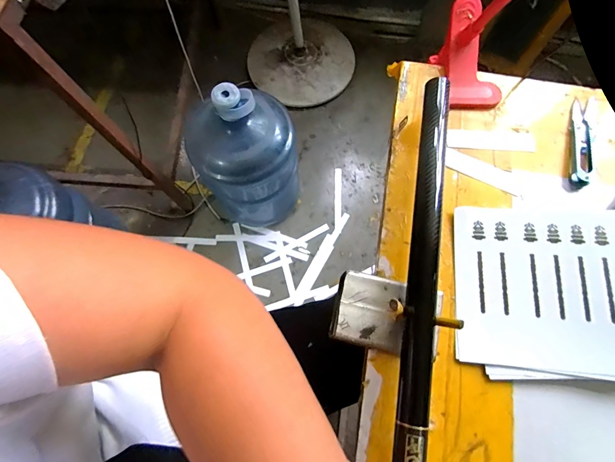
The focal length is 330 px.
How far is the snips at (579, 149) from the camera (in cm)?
31.8
